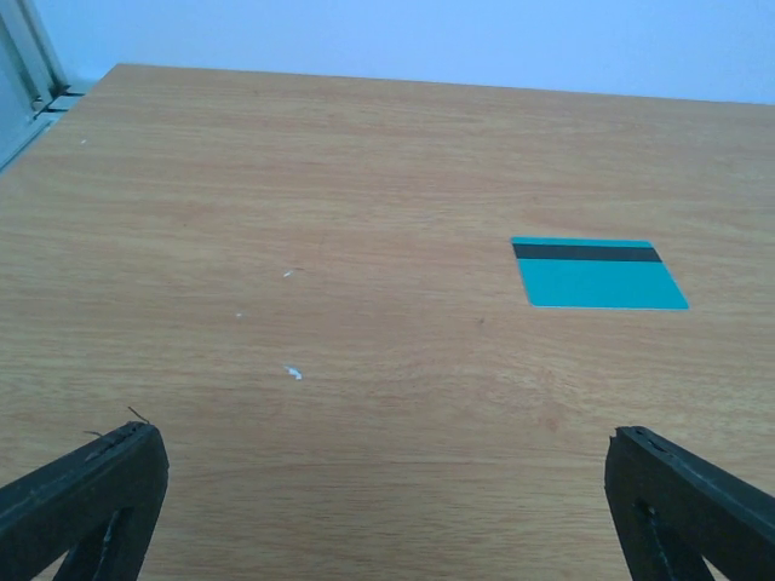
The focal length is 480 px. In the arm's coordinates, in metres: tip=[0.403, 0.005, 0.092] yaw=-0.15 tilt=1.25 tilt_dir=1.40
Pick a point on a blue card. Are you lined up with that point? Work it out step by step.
Blue card: at (579, 272)
Spot straight below the gripper: (368, 575)
Offset right in the image ≈ 0.111 m
Offset up in the image ≈ 0.151 m
Image right, in the arm's axes = (cos(yaw), sin(yaw)) = (cos(-0.15), sin(-0.15)) = (0.989, -0.149)
Image up, in the arm's axes = (-sin(yaw), cos(yaw)) = (0.149, 0.989)
Move = offset right · image right + offset up · image up = 0.111 · (0.989, -0.149) + 0.151 · (0.149, 0.989) = (0.132, 0.133) m
Target = tip + move = (0.403, 0.005) + (0.132, 0.133) = (0.535, 0.138) m
Distance to move = √(0.132² + 0.133²) = 0.187 m
Lined up (within 0.02 m)? 0.187 ≥ 0.02, so no
